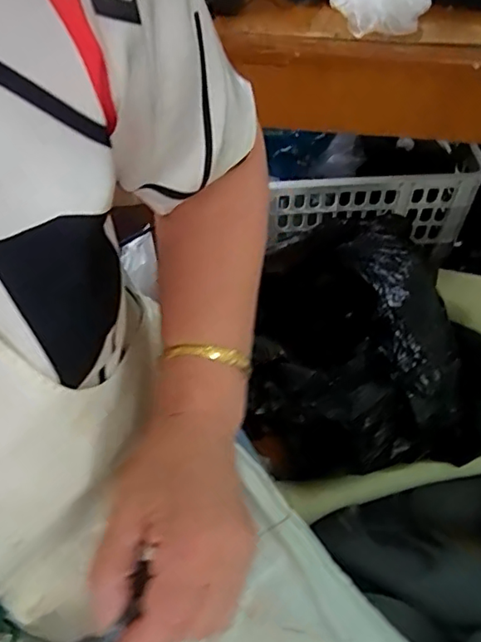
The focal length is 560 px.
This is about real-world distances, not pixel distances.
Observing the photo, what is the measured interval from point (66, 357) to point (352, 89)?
0.478 meters

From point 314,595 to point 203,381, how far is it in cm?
16.8

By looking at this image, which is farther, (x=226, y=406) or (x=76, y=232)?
(x=226, y=406)

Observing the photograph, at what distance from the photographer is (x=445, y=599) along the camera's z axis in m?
0.705

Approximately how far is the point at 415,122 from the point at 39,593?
0.550 meters

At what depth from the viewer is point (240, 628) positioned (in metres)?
0.375

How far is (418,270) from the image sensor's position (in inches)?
27.16

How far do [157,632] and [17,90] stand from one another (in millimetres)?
248

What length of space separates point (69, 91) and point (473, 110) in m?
0.498

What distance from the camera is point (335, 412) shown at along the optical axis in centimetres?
65.0

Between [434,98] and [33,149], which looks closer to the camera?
[33,149]

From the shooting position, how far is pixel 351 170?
950 mm

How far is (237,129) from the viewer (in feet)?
1.098

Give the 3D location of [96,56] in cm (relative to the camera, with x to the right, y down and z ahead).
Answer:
(-5.1, -9.4, 19.5)

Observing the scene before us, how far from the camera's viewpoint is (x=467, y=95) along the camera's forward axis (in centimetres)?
55.9

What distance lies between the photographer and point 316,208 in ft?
3.103

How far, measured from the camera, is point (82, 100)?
0.648 ft

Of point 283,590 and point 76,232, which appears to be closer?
point 76,232

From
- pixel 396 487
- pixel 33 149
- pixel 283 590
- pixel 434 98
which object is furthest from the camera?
pixel 396 487

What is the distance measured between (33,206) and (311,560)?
0.315 m

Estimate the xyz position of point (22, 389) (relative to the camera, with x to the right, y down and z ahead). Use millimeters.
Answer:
(-89, 27, 231)

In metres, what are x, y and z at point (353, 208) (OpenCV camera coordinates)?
(0.193, -0.192, 0.943)

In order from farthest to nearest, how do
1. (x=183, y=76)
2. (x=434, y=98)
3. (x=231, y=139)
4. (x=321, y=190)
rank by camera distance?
(x=321, y=190), (x=434, y=98), (x=231, y=139), (x=183, y=76)
